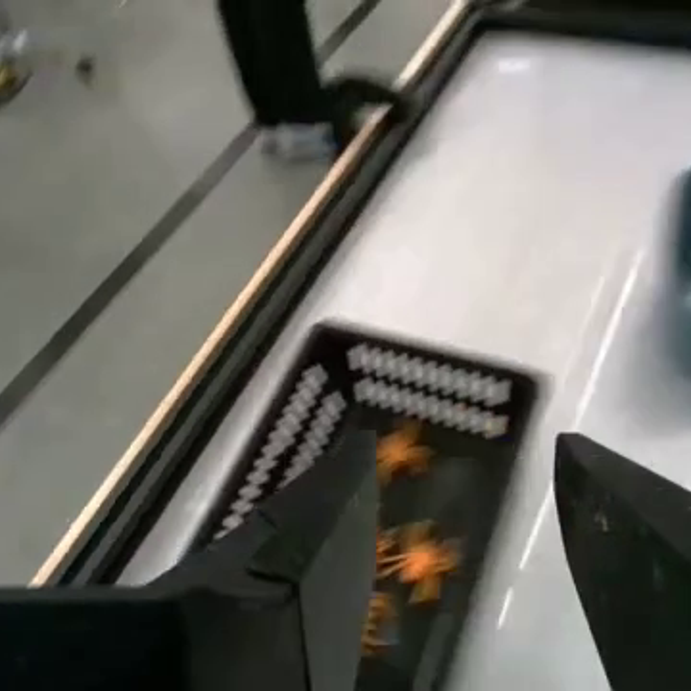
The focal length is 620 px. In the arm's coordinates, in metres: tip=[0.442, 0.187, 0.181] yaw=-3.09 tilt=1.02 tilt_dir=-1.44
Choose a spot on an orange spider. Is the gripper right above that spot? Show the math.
Orange spider: pixel (427, 559)
Going straight down, the gripper lands at: (500, 671)
Gap right in the picture ≈ -0.028 m
Gap up in the picture ≈ 0.043 m
Picture right, in the arm's axes = (cos(yaw), sin(yaw)) = (cos(-3.09), sin(-3.09)) = (-0.999, -0.052)
Picture up, in the arm's axes = (-sin(yaw), cos(yaw)) = (0.052, -0.999)
Move = gap right · picture right + gap up · picture up = -0.028 · (-0.999, -0.052) + 0.043 · (0.052, -0.999) = (0.030, -0.042) m
Target = tip + move = (0.442, 0.187) + (0.030, -0.042) = (0.472, 0.145) m
Length of the move = √(0.030² + (-0.042)²) = 0.052 m
Lined up (within 0.02 m)? 0.052 ≥ 0.02, so no
